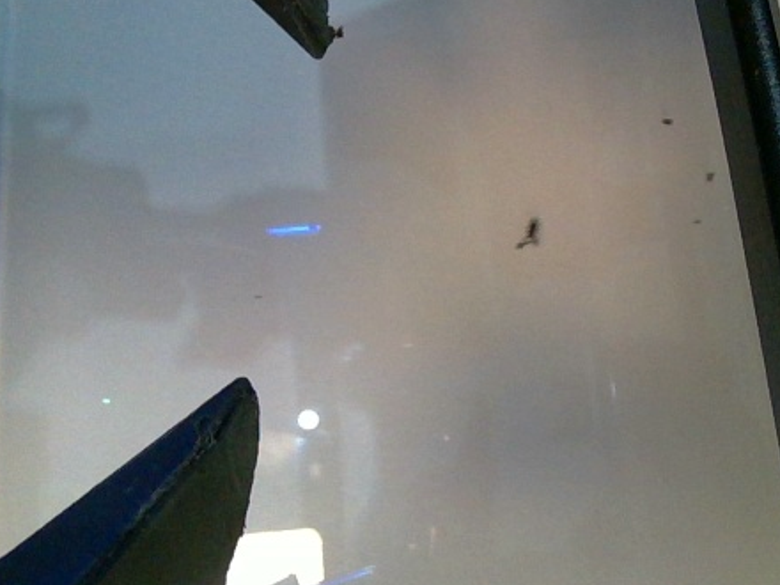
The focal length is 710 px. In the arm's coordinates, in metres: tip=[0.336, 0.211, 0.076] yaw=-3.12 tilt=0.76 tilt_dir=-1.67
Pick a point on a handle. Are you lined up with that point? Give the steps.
Handle: pixel (775, 174)
Going straight down, the gripper lands at: (458, 412)
Error right in the image ≈ 0.031 m
Error up in the image ≈ 0.032 m
Image right, in the arm's axes = (cos(yaw), sin(yaw)) = (cos(-3.12), sin(-3.12)) = (-1.000, -0.022)
Image up, in the arm's axes = (-sin(yaw), cos(yaw)) = (0.022, -1.000)
Move = error right × image right + error up × image up = 0.031 × (-1.000, -0.022) + 0.032 × (0.022, -1.000) = (-0.030, -0.033) m
Target = tip + move = (0.336, 0.211) + (-0.030, -0.033) = (0.306, 0.178) m
Length of the move = √((-0.030)² + (-0.033)²) = 0.045 m
Lined up (within 0.02 m)? 0.045 ≥ 0.02, so no
